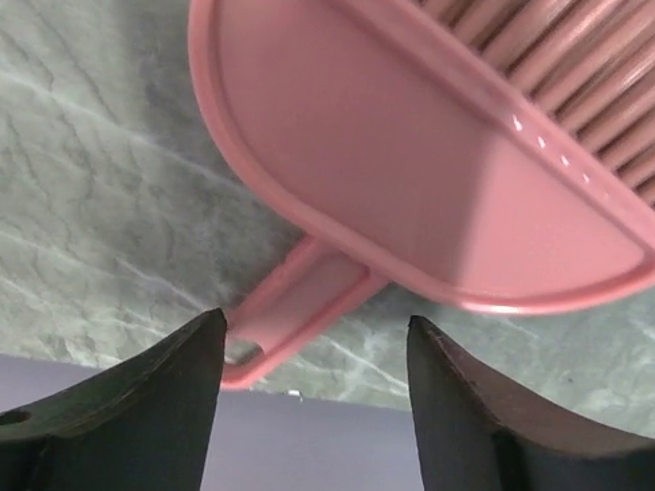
left/right shift for the pink dustpan (centimeters): 2.5 right
